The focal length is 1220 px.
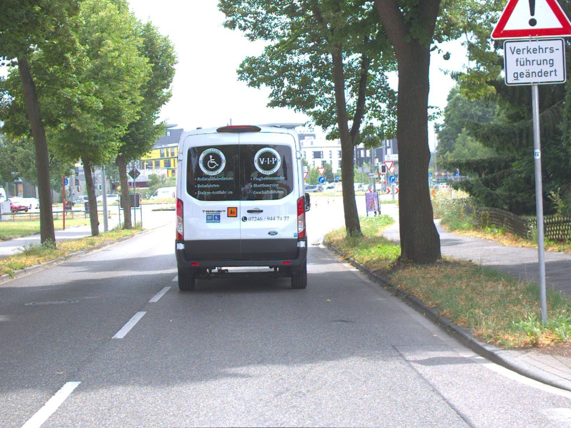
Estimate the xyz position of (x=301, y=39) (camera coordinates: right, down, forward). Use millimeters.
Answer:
(450, -4774, 33707)

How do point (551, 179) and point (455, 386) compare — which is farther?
point (551, 179)

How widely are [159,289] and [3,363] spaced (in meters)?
8.95

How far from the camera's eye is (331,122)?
3505cm

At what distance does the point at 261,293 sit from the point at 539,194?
27.1 m

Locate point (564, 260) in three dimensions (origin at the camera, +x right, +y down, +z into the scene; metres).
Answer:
(5.07, 0.84, 22.33)

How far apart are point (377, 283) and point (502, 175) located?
26.4m

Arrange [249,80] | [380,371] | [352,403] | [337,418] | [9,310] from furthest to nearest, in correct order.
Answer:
[249,80]
[9,310]
[380,371]
[352,403]
[337,418]

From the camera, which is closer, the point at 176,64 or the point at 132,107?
the point at 132,107

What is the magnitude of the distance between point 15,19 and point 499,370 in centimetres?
1961

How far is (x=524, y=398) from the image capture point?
911 centimetres

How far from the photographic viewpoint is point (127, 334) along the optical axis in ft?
44.2

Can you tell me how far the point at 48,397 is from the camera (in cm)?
921

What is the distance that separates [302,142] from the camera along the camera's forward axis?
17757mm

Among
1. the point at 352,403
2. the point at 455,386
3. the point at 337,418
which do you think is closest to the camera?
the point at 337,418

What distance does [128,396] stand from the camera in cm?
916

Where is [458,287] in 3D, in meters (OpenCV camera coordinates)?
(2.40, 1.02, 17.09)

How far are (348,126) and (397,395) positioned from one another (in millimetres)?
26221

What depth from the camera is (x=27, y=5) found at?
77.8ft

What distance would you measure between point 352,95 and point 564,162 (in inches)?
530

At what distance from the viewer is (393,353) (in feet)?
38.1

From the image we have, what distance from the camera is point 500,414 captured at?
832 cm

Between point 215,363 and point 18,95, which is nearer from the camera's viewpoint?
point 215,363
